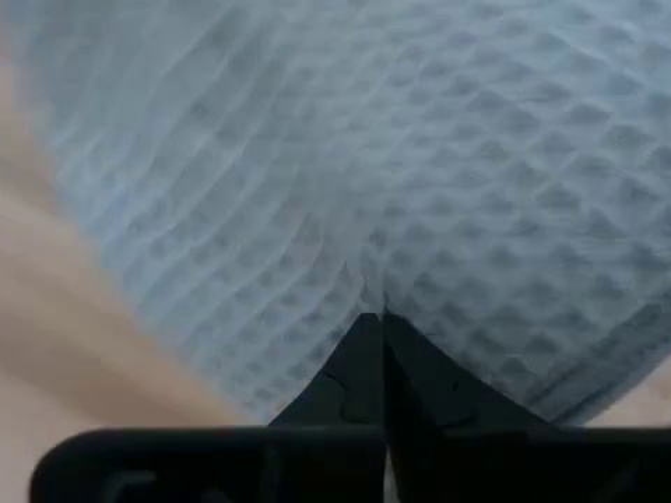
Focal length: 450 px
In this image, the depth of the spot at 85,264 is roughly 0.231 m.
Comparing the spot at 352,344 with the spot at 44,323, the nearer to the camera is the spot at 352,344.
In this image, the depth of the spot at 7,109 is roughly 0.232 m.
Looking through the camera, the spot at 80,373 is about 0.233 m away.
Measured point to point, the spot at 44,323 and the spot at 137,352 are 0.052 m apart.
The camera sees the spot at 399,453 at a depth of 0.085 m.
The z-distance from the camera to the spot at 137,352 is 0.230 m.
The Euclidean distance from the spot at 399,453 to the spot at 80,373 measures 0.207 m.
